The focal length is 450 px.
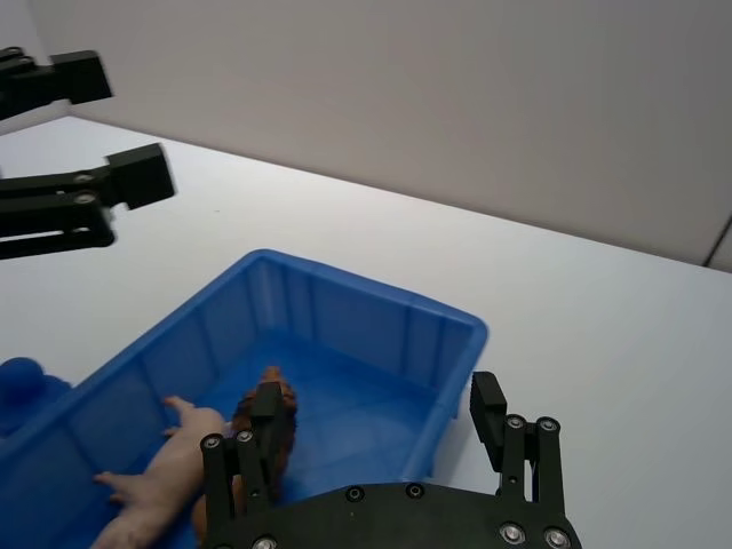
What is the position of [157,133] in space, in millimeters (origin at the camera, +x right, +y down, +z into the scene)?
(-324, -222, 699)

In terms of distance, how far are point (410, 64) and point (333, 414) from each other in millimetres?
365

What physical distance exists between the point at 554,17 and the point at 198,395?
42.5cm

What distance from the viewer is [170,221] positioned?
50.1cm

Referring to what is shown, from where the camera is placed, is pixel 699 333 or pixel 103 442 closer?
pixel 103 442

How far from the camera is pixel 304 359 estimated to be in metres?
0.338

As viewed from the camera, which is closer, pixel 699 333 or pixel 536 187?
pixel 699 333

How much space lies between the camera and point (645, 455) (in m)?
0.286

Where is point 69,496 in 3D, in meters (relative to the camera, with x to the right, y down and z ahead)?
(-0.156, 0.117, 0.236)

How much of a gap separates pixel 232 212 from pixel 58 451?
0.333m

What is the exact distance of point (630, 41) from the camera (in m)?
0.377

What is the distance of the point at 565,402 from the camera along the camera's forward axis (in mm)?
317

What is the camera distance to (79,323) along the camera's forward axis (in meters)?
0.380

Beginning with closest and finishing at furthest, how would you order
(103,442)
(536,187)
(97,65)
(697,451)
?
(97,65) < (103,442) < (697,451) < (536,187)

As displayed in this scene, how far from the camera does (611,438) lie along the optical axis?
0.968 ft

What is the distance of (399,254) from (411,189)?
0.431ft

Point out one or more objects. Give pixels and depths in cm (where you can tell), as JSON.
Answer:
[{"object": "small blue rounded toy", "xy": [17, 384], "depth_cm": 27.9}, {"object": "pink doll", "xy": [166, 471], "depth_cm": 23.6}, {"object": "brown doll", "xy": [288, 400]}, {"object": "box", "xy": [366, 288], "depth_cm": 30.0}]

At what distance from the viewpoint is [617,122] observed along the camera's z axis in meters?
0.414
